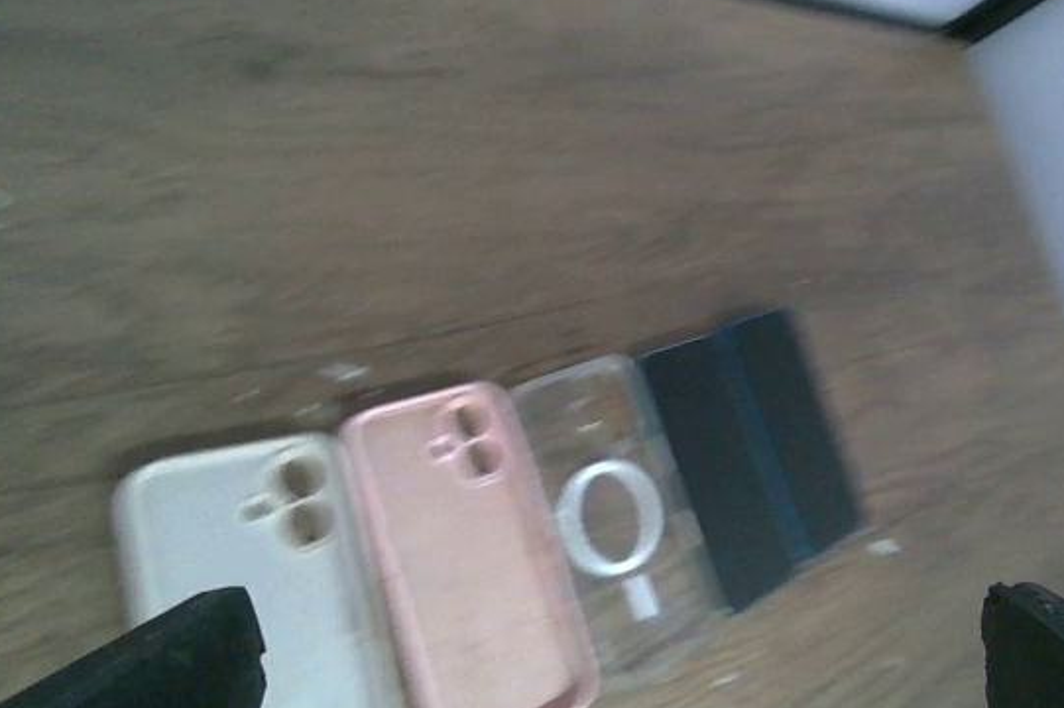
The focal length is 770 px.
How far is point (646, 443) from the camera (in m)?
0.42
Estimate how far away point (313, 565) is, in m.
0.30
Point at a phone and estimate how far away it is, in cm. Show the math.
Pixel: (494, 646)
Opposite edges: (388, 601), (558, 550)
Apparent size = √((558 - 388)² + (601 - 550)²) = 177 px
Physical size ≈ 8.4 cm
Distance = focal length · physical size / apparent size = 770 · 8.4 / 177 = 36.5 cm
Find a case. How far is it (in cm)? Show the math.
Pixel: (630, 533)
Opposite edges: (574, 366), (670, 663)
Apparent size = √((670 - 574)² + (663 - 366)²) = 312 px
Physical size ≈ 16.1 cm
Distance = focal length · physical size / apparent size = 770 · 16.1 / 312 = 39.7 cm
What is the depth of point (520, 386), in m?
0.39
